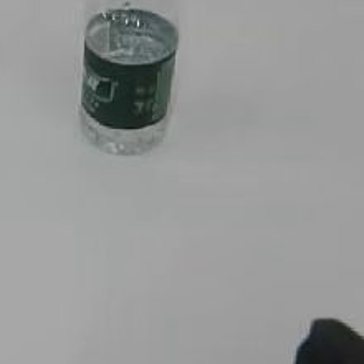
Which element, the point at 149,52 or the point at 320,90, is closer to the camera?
the point at 149,52

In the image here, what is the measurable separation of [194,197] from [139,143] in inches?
2.03

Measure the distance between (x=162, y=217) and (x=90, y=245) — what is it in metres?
0.051

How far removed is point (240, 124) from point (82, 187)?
12.8cm

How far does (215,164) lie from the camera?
0.545m

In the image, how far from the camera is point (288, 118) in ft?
1.927

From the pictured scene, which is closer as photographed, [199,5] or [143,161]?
[143,161]

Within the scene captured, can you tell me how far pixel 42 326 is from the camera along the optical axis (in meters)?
0.439

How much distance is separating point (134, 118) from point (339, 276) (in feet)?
0.511

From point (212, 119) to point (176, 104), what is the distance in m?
0.029

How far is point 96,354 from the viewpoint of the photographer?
1.414 feet

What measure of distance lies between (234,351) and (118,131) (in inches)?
6.33

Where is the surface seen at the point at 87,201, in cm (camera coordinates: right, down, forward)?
(-6.0, 1.2, 50.8)

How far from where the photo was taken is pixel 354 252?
506 mm

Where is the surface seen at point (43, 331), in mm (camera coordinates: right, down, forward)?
(-75, 82, 436)

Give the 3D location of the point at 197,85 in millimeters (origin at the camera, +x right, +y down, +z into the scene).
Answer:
(11, -71, 601)

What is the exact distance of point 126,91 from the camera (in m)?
0.497

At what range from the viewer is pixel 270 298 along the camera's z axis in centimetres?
47.3

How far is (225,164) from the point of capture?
546mm

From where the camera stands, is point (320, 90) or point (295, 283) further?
point (320, 90)

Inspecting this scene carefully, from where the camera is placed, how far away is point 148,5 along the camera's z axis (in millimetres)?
469
